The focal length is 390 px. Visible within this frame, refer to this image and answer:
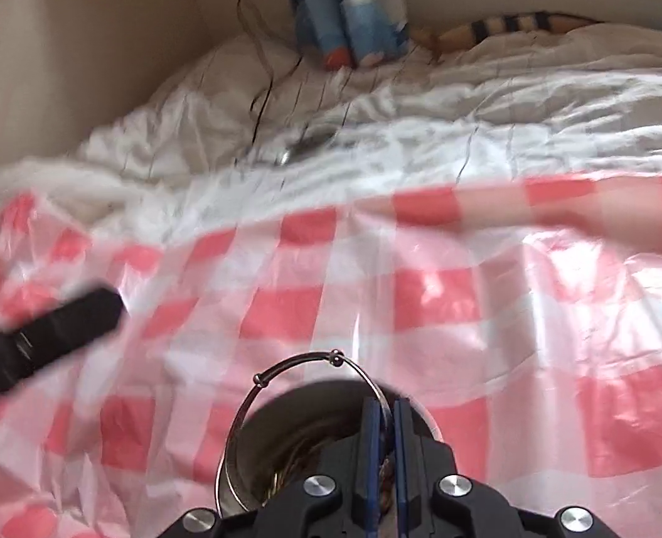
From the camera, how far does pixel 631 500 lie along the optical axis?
0.333 feet

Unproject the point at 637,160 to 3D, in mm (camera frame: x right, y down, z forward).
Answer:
(302, -124, 290)

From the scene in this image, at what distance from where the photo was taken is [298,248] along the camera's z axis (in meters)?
0.344

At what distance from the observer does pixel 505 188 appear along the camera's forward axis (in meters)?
0.283

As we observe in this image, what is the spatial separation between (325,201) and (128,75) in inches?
31.20

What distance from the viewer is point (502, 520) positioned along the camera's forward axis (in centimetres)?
5.6

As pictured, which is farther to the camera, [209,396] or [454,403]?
[209,396]

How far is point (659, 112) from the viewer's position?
0.344 meters

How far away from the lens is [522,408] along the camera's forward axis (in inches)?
6.10

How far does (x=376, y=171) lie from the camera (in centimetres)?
44.7

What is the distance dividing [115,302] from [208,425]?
0.132 m

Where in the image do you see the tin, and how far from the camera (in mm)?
(260,461), 164 mm

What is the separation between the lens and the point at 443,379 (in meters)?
0.202

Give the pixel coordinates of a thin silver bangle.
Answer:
(310, 367)

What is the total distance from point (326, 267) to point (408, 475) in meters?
0.242

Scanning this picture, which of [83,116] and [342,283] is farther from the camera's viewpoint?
[83,116]

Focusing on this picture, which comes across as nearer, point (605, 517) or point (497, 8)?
point (605, 517)

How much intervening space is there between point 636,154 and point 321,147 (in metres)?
0.414

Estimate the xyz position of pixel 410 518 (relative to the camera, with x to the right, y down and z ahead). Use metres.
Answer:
(0.015, 0.050, 0.064)
